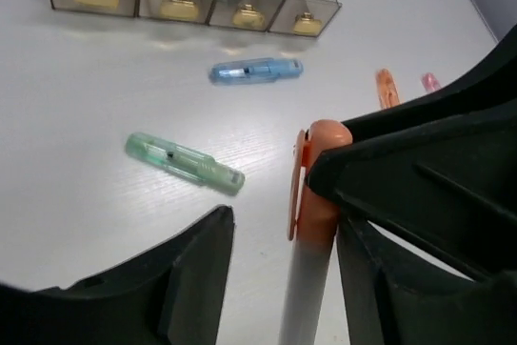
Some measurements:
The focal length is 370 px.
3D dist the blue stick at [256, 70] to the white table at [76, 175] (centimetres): 22.4
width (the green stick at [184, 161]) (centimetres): 3.1
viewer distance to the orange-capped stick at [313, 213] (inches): 5.3
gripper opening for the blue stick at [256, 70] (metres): 0.028
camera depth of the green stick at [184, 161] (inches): 14.6
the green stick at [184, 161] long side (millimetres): 120
